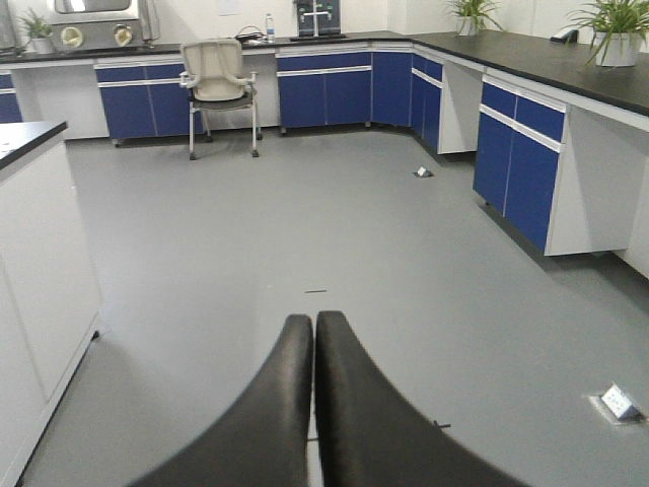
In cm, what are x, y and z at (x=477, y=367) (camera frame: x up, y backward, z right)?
(-44.0, -150.5, 48.7)

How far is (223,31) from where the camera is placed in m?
4.639

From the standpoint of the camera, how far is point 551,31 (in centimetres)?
332.8

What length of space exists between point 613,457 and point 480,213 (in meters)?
1.571

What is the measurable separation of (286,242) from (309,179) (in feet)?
3.072

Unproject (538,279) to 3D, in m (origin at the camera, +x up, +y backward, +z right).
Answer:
(-0.239, -2.041, 0.909)

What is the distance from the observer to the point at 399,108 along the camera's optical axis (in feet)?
13.591

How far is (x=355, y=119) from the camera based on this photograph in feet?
14.293

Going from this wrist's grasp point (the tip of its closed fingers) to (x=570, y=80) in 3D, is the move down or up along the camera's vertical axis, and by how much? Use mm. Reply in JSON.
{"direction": "up", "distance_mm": 538}

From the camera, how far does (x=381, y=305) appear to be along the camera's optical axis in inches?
72.22

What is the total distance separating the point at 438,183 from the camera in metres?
3.105

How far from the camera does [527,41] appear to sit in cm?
305.2

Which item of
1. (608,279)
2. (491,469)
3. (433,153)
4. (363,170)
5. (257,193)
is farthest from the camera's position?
(433,153)

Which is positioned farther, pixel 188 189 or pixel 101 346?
pixel 188 189

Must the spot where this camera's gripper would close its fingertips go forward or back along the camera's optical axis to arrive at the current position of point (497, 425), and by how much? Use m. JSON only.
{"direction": "forward", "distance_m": 1.259}

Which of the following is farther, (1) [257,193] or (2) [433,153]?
(2) [433,153]

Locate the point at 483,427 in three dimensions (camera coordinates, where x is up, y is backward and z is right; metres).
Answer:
(-0.565, -1.376, 0.461)

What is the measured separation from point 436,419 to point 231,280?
1.062m

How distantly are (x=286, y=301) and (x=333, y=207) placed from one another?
35.03 inches

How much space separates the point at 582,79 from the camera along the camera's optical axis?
1.836 metres

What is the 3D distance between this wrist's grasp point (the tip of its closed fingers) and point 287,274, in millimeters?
1977

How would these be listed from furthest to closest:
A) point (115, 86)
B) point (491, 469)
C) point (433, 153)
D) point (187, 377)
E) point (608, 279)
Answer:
point (115, 86)
point (433, 153)
point (608, 279)
point (187, 377)
point (491, 469)

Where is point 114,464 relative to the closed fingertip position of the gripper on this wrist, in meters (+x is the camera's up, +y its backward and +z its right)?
(-0.610, -1.205, -0.525)

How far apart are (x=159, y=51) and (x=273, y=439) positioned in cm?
433.6

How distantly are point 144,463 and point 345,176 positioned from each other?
2.289m

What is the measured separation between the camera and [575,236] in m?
2.045

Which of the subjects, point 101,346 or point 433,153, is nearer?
point 101,346
